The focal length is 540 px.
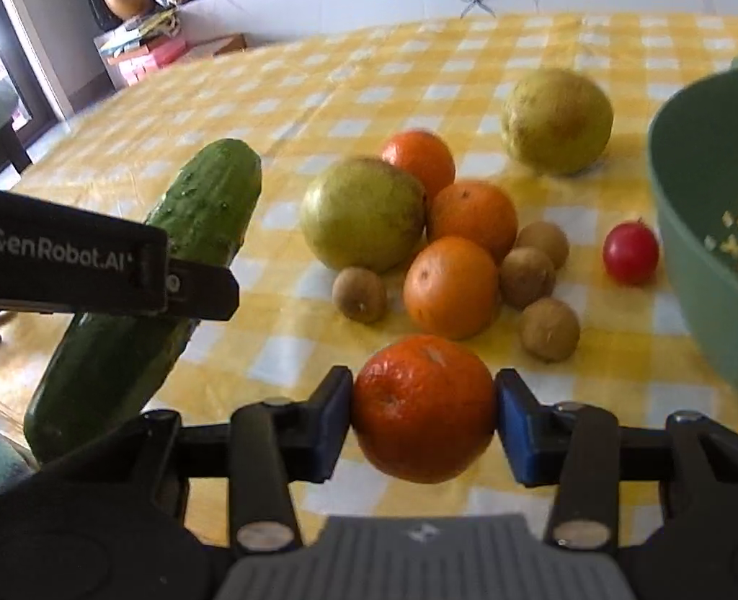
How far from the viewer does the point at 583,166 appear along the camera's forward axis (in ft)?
0.950

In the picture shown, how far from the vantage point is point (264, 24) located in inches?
74.26

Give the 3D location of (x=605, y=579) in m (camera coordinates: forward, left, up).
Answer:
(0.048, -0.024, -0.030)

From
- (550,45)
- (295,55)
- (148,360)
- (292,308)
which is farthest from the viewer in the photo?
(295,55)

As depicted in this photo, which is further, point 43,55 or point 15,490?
point 43,55

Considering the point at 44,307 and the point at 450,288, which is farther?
the point at 450,288

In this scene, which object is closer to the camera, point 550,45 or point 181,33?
point 550,45

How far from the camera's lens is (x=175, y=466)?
3.32 inches

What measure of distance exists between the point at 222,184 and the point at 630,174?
0.232 metres

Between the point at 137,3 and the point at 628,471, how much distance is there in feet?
8.602

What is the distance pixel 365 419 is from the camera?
127mm

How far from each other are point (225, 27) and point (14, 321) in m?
1.969

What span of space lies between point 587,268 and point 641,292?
0.100 ft

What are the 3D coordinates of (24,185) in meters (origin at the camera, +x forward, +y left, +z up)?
(0.598, 0.462, 0.137)

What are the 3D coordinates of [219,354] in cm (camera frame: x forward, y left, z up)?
(28.2, 8.0, -3.0)

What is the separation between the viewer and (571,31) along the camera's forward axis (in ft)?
1.501

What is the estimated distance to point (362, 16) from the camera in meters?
1.721

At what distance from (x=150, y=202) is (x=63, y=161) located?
11.31 inches

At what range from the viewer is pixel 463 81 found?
431 millimetres

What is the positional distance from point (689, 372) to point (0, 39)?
9.983ft

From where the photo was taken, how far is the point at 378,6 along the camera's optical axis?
1673mm

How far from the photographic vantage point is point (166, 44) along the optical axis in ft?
6.581

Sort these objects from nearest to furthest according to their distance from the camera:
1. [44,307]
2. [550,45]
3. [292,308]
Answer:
1. [44,307]
2. [292,308]
3. [550,45]
